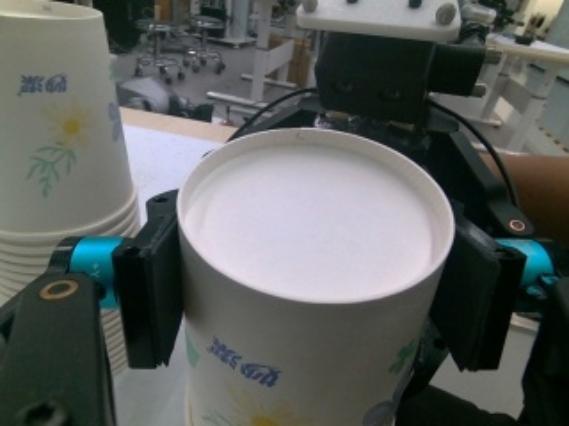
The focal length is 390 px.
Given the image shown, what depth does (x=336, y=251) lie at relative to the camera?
0.248 feet

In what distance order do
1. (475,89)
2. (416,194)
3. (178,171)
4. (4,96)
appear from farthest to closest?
(178,171)
(475,89)
(4,96)
(416,194)

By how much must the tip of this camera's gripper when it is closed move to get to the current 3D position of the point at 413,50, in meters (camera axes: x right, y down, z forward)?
(0.040, -0.063, 0.021)

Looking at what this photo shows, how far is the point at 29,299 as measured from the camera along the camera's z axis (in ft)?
0.209

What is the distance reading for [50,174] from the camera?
14.4 centimetres

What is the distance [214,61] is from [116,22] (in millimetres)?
868

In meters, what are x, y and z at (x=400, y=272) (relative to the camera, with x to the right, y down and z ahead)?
(0.022, 0.011, 0.073)

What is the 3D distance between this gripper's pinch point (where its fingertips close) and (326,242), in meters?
0.037

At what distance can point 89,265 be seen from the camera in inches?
3.08

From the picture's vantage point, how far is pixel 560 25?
11.792 feet

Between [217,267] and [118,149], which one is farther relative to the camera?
[118,149]

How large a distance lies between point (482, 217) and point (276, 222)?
0.097 meters

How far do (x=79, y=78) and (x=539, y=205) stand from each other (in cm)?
28.0

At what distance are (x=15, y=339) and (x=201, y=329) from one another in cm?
3.3

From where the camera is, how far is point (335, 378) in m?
0.072

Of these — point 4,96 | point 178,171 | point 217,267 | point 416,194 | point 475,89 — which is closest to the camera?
point 217,267

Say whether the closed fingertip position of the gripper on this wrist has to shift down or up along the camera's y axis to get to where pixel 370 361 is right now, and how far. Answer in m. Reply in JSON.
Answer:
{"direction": "down", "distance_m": 0.020}

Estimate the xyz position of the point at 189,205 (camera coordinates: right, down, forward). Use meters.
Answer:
(-0.020, -0.002, 0.082)

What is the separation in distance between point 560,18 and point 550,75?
1.596 meters

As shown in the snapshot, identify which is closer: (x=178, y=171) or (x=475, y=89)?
(x=475, y=89)

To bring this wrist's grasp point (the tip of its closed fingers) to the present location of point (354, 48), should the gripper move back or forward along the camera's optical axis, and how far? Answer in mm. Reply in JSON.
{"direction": "forward", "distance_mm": 26}

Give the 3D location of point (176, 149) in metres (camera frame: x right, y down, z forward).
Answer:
(-0.133, -0.078, 0.469)

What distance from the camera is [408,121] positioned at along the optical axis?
15.7cm

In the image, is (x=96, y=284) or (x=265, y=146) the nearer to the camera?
(x=96, y=284)

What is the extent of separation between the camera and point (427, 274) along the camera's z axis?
7.0cm

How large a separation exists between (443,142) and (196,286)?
126 mm

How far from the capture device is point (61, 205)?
0.151 m
